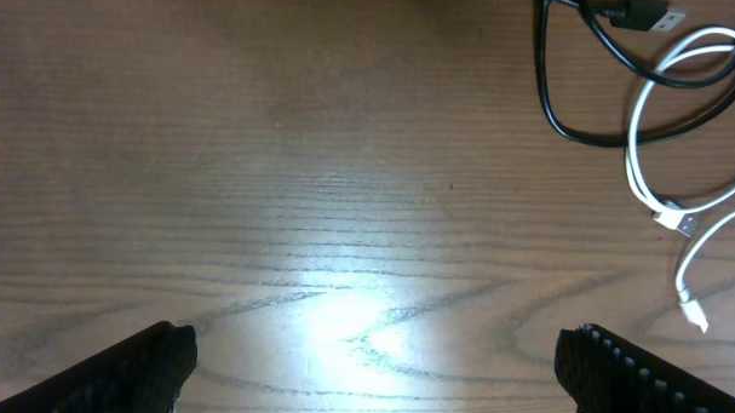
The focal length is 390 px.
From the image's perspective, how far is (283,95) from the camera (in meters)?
0.203

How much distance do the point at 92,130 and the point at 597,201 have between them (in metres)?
0.282

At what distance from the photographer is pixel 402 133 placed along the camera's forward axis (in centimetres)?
21.3

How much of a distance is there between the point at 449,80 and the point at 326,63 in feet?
0.214

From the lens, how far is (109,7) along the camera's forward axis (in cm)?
18.6

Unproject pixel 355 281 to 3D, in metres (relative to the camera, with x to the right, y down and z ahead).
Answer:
(-0.007, 0.045, 0.234)

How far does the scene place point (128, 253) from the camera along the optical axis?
218 mm

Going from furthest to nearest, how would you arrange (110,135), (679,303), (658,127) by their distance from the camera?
(679,303) > (658,127) > (110,135)

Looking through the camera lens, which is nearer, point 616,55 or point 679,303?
point 616,55

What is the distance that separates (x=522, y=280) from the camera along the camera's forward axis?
0.244 m

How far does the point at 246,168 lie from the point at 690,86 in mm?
249

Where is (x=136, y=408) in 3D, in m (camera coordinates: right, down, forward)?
(-0.047, 0.041, 0.081)

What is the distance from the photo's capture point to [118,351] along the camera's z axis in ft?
0.249

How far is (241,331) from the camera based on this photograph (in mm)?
236

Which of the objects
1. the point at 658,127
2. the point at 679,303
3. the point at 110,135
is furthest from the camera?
the point at 679,303

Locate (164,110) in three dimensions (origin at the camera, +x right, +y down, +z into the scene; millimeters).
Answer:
(-102, -48, 200)

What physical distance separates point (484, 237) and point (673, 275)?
0.138 meters

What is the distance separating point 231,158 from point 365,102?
0.249ft

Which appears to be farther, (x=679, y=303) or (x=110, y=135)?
(x=679, y=303)

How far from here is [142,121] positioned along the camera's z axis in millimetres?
200

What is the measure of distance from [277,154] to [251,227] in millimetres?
43

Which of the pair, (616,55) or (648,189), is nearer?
(616,55)

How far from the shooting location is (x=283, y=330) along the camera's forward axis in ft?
0.783
